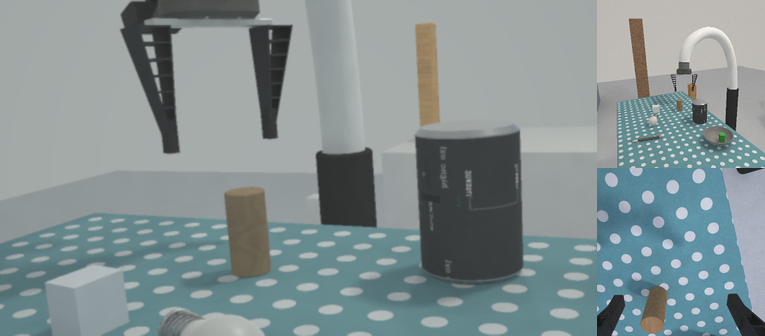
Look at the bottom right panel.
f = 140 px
(1) How far away along the pointing direction is the cylinder located at (x=654, y=311) from the gripper fingertips? Measure in mm.
Solution: 41 mm
(2) I need to line up with the cylinder located at (x=654, y=311). How far sideways? Measure in mm.
Solution: Left: 29 mm
(3) how far is the cylinder located at (x=654, y=311) off the gripper line vertically in the hand cam
Measure in mm.
Solution: Down: 53 mm
